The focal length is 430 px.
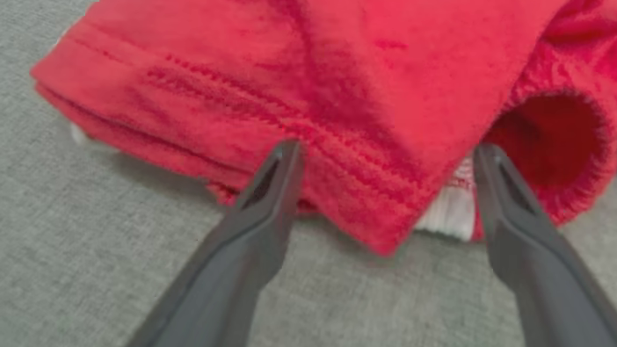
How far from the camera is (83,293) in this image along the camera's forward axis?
0.12 metres

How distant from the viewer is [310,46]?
0.10m

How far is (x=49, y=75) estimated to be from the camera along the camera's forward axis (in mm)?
111

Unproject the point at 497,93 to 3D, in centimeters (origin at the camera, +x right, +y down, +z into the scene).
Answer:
(4.1, -1.7, 8.7)

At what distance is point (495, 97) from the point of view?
8.7cm

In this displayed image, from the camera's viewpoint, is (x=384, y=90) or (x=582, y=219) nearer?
(x=384, y=90)

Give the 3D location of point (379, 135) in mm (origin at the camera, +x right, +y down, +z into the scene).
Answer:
(15, -8, 92)

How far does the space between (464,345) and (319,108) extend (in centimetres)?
6.6

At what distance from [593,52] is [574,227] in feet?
0.17

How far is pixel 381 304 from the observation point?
4.23 inches

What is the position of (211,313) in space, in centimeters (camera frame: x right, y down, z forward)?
(-1.4, 2.1, 7.2)

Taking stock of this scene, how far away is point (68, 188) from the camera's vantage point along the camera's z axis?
0.445ft

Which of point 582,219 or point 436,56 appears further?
point 582,219

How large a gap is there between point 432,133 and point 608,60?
65 mm

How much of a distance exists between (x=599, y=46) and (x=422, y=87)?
5.8 centimetres

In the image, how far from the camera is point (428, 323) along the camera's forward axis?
4.09 inches

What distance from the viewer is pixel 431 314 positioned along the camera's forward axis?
10.5cm

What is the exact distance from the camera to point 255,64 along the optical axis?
100mm

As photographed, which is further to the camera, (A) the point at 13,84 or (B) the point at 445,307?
(A) the point at 13,84

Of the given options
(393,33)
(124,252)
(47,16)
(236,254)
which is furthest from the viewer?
(47,16)

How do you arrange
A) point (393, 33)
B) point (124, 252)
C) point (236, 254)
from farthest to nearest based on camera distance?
point (124, 252) → point (393, 33) → point (236, 254)

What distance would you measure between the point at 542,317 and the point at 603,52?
0.272ft

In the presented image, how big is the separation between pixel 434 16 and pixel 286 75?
1.55 inches
